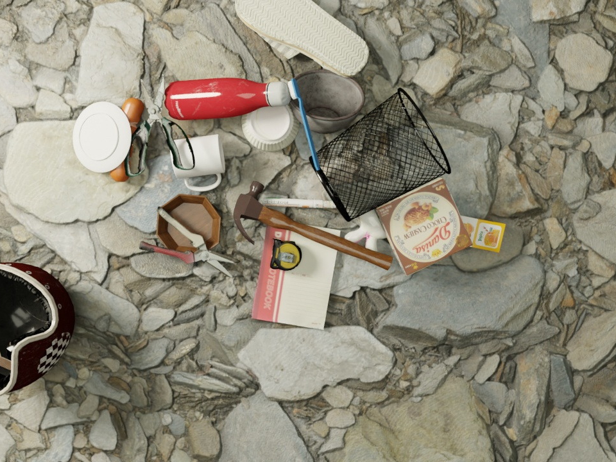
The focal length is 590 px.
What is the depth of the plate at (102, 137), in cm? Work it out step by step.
Edge pixels: (102, 101), (102, 173)
Actual size parallel to the image plane: about 13.7 cm
Apparent size = 173 - 101 = 72 px
Distance = focal length * actual size / apparent size = 590 * 13.7 / 72 = 112.3 cm
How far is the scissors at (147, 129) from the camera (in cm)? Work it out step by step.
Edge pixels: (163, 74), (128, 176)
Actual size parallel to the image plane: about 19.8 cm
Apparent size = sqrt((163 - 128)^2 + (176 - 74)^2) = 108 px
Distance = focal length * actual size / apparent size = 590 * 19.8 / 108 = 108.2 cm
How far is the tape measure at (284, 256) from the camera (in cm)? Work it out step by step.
Edge pixels: (286, 240), (286, 270)
Actual size parallel to the image plane: about 6.0 cm
Apparent size = 270 - 240 = 30 px
Distance = focal length * actual size / apparent size = 590 * 6.0 / 30 = 118.0 cm
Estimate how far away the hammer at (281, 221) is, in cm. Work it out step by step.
Edge pixels: (248, 191), (388, 269)
Actual size parallel to the image plane: about 31.2 cm
Apparent size = sqrt((388 - 248)^2 + (269 - 191)^2) = 160 px
Distance = focal length * actual size / apparent size = 590 * 31.2 / 160 = 115.0 cm
